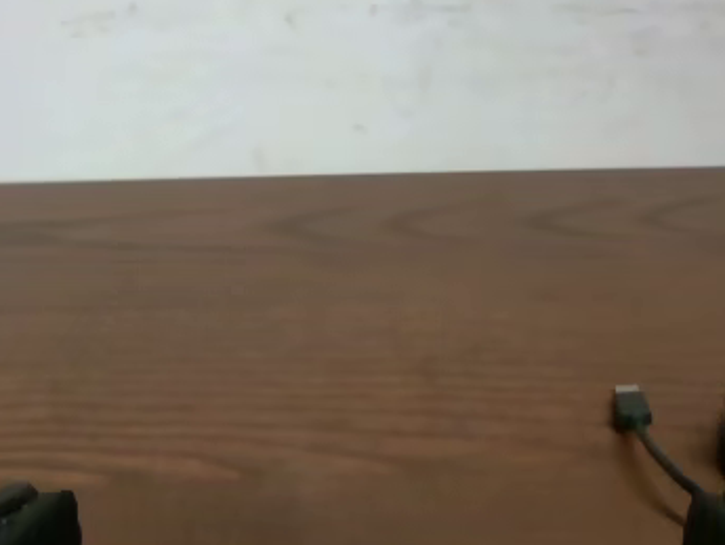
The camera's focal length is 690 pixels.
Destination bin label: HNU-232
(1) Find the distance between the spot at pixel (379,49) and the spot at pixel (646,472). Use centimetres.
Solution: 39.3
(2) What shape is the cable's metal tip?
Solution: The metal tip is roughly rectangular.
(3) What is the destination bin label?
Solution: HNU-232
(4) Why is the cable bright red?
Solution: The cable isn't red; it is dark, black or grey.
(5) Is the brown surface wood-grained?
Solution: Yes, it is.
